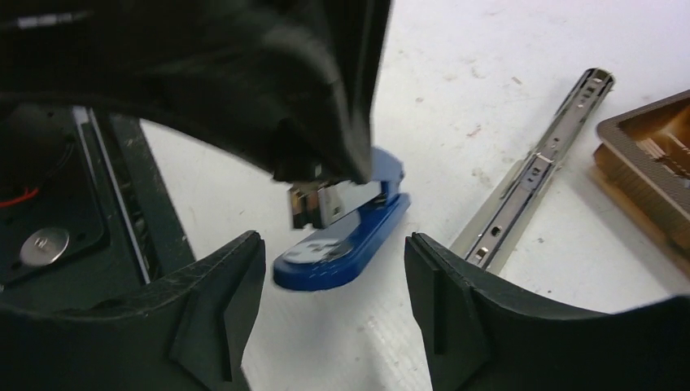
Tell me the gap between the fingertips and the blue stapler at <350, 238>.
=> 1.3 cm.
